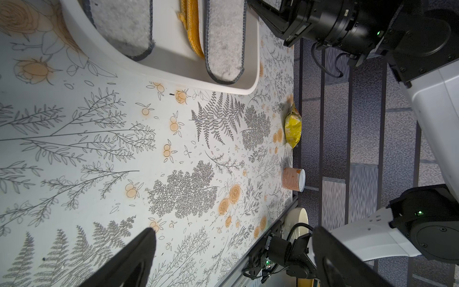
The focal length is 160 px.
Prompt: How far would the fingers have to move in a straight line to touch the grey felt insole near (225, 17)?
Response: I'd put it at 24.5 centimeters.

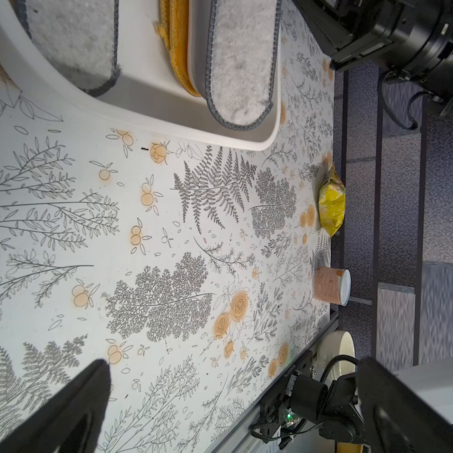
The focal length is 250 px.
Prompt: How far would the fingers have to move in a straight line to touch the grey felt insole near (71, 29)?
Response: I'd put it at 20.2 centimeters.

